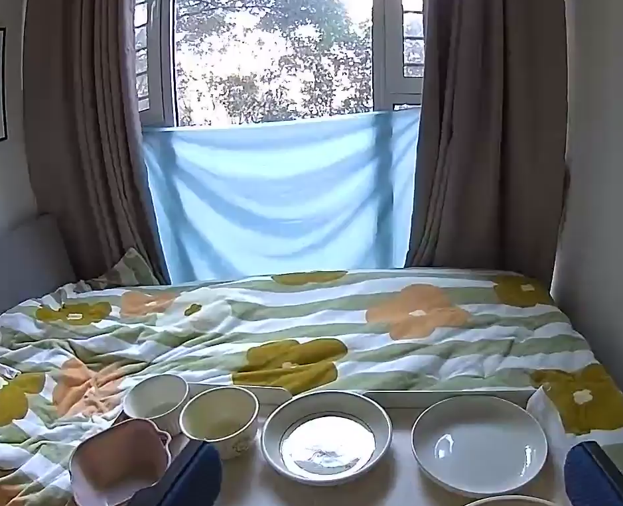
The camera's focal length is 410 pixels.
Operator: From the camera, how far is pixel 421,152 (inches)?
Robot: about 63.7 inches
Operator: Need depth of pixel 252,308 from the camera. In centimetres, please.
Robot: about 131.2 centimetres
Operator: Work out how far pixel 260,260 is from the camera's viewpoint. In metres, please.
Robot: about 1.801 metres
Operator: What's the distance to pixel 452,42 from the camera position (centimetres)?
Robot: about 147.6 centimetres
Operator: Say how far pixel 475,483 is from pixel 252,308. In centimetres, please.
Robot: about 98.5 centimetres
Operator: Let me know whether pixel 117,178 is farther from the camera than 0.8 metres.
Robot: yes
